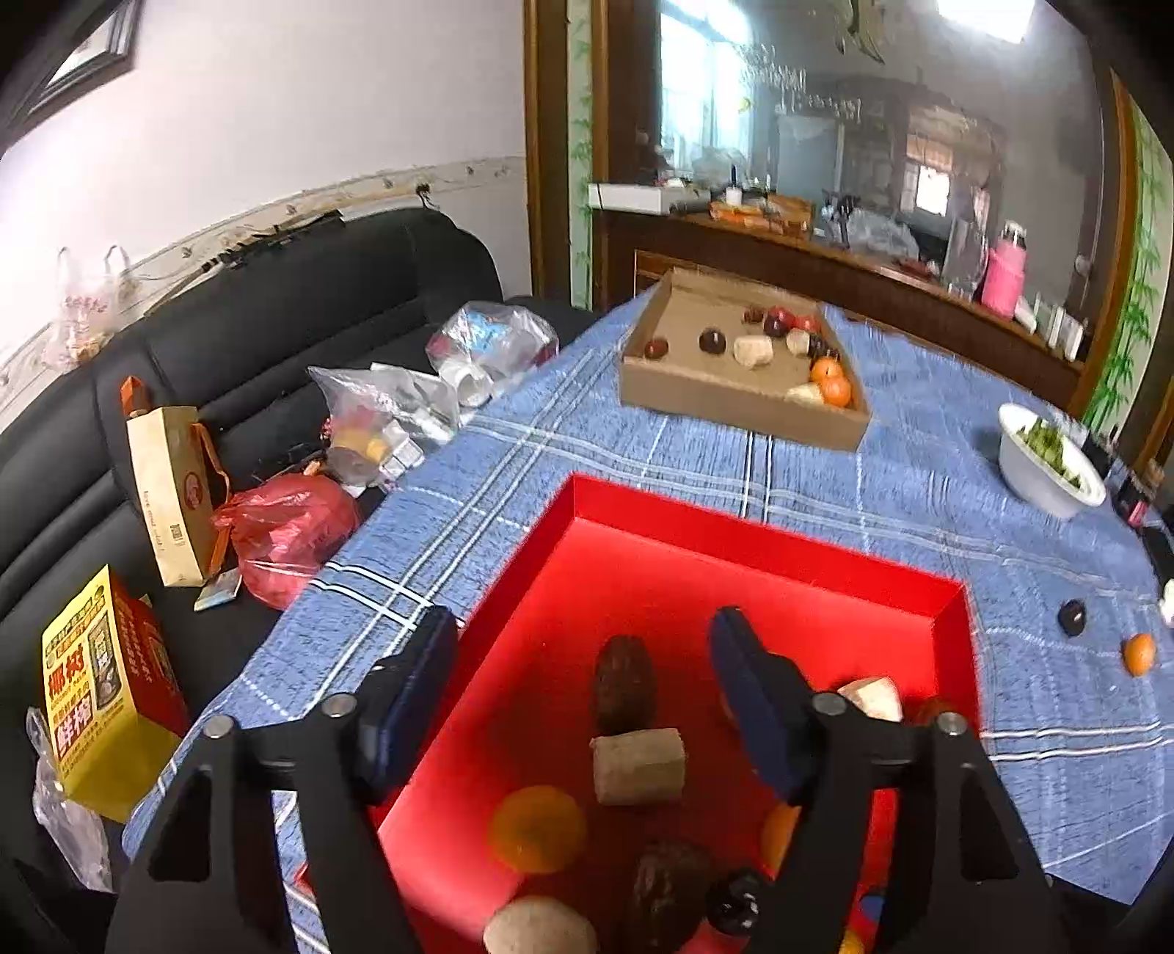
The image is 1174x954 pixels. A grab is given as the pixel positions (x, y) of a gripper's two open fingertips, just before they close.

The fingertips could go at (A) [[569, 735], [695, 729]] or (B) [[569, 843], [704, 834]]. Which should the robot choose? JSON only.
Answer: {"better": "A", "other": "misses"}

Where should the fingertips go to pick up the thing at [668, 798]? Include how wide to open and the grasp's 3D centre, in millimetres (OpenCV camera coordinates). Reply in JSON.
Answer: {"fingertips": [[565, 725], [694, 721]], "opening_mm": 53, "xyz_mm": [19, 93, 166]}

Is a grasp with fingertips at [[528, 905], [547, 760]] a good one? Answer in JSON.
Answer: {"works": true}

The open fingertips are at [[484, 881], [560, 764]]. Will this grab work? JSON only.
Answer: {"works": true}

